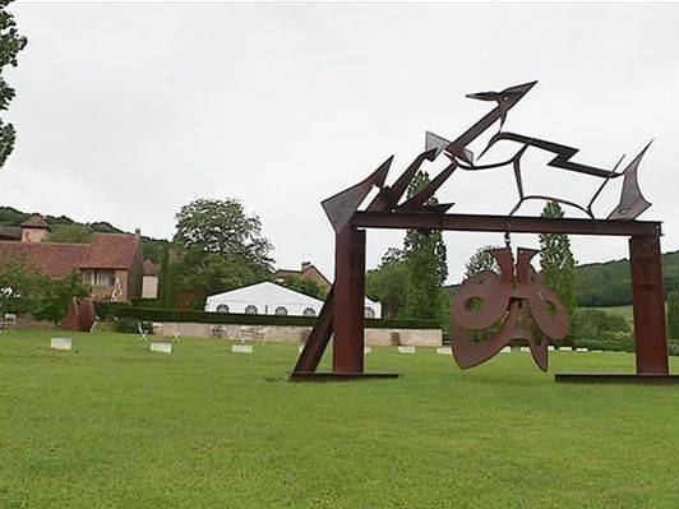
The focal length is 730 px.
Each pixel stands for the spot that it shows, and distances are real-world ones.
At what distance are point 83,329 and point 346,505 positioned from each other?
32.0 m

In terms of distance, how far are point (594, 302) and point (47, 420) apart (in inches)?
2101

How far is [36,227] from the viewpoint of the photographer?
2646 inches

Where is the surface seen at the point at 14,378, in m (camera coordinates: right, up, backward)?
(-5.19, -1.98, -11.67)

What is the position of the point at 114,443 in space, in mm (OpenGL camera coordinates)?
(-2099, -1760, -6812)

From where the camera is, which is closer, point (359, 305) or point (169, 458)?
point (169, 458)

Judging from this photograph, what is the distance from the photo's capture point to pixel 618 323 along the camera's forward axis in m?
47.8

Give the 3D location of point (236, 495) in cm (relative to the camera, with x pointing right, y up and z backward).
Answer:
(-72, -170, -516)

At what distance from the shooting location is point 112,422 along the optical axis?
25.9ft

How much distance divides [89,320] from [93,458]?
3045cm

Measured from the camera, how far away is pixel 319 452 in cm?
669

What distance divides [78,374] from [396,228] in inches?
254

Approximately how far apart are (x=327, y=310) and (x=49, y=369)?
209 inches

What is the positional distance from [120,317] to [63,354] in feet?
71.3

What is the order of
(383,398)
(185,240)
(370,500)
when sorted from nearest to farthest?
(370,500) < (383,398) < (185,240)

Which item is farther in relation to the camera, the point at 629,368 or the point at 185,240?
the point at 185,240

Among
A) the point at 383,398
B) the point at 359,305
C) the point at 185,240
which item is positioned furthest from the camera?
the point at 185,240

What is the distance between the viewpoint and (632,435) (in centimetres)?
803

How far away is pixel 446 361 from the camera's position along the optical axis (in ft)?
70.7

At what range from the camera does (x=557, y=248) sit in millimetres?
44390

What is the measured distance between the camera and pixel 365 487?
214 inches

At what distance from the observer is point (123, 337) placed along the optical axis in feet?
98.8

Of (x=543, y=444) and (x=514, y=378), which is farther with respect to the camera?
(x=514, y=378)
